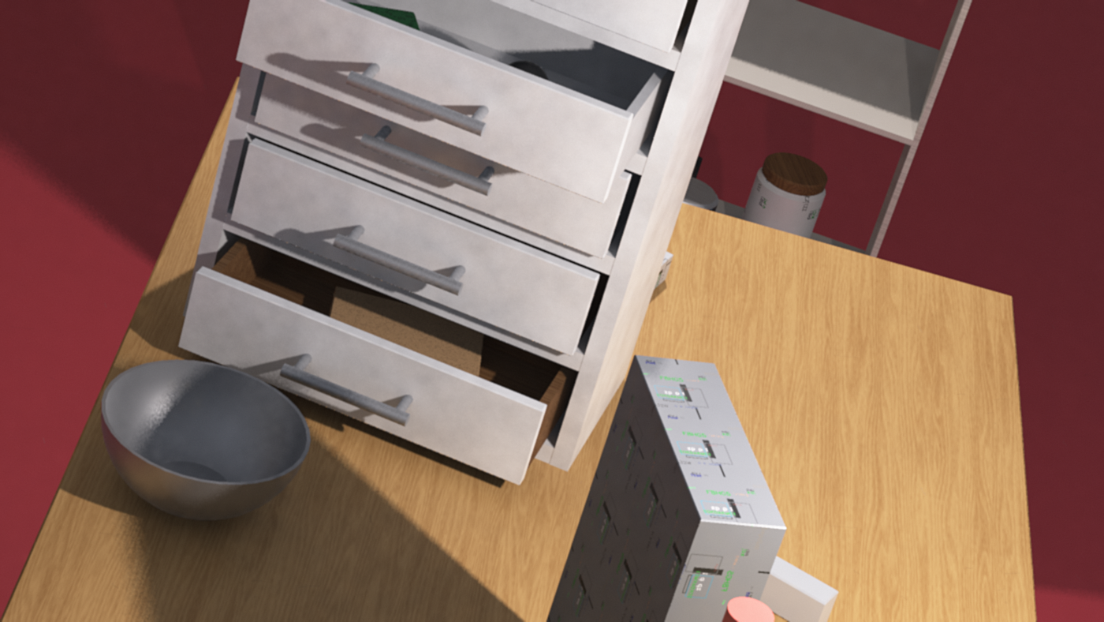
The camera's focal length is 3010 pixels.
* **depth at the bowl located at <202, 437> (m):** 2.4
* **depth at the surface at <579, 51> (m):** 2.4
* **depth at the block located at <797, 594> (m):** 2.4
* **depth at the surface at <990, 366> (m):** 2.8
* **depth at the surface at <465, 556> (m):** 2.4
* **depth at the surface at <330, 357> (m):** 2.4
